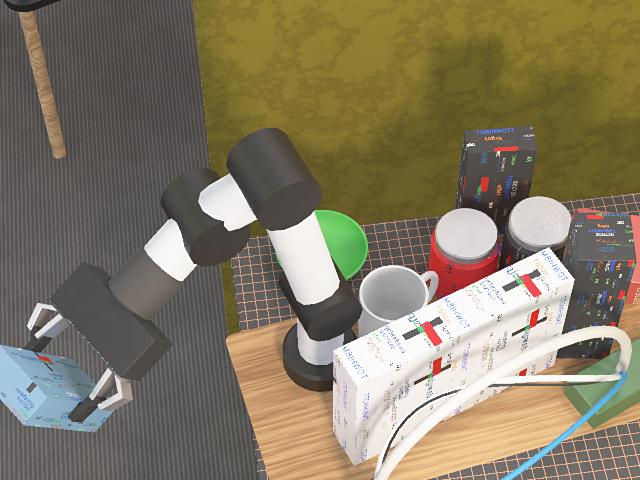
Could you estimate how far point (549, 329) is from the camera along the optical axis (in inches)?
70.11

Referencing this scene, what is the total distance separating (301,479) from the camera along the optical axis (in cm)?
177.6

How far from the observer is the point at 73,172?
3064 mm

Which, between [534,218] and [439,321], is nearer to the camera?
[439,321]

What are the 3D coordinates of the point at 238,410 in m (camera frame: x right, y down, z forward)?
(-0.152, 0.319, 2.726)

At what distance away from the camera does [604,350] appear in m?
1.86

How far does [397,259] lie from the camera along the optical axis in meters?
1.97

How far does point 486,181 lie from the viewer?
1.90 m

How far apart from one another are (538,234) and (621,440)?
275 millimetres

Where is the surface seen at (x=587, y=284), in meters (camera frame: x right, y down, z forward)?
(0.319, 0.053, 1.738)

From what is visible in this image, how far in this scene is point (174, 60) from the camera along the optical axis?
325.1cm

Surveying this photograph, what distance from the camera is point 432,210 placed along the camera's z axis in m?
2.56

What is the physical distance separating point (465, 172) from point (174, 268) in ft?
1.53

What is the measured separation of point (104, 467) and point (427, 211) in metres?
0.75

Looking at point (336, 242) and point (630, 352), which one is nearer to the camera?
point (630, 352)

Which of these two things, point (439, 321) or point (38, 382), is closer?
point (38, 382)

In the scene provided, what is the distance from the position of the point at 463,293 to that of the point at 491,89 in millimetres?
694
